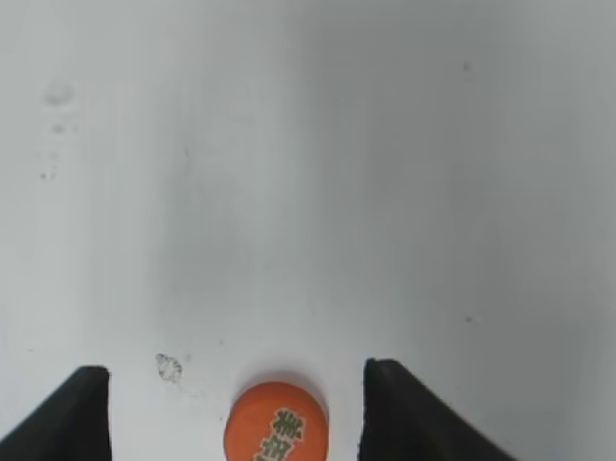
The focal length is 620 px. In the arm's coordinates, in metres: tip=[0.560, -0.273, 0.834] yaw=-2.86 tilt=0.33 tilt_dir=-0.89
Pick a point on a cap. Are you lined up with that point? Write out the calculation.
Cap: pixel (277, 438)
Spot straight below the gripper: (259, 348)
Gap right in the picture ≈ 0.006 m
Gap up in the picture ≈ -0.020 m
Picture right, in the arm's axes = (cos(yaw), sin(yaw)) = (cos(-2.86), sin(-2.86)) = (-0.961, -0.278)
Picture up, in the arm's axes = (-sin(yaw), cos(yaw)) = (0.278, -0.961)
Move = gap right × picture right + gap up × picture up = 0.006 × (-0.961, -0.278) + (-0.020) × (0.278, -0.961) = (-0.011, 0.018) m
Target = tip + move = (0.560, -0.273) + (-0.011, 0.018) = (0.549, -0.255) m
Length of the move = √((-0.011)² + 0.018²) = 0.021 m
Lined up (within 0.02 m)? 0.021 ≥ 0.02, so no
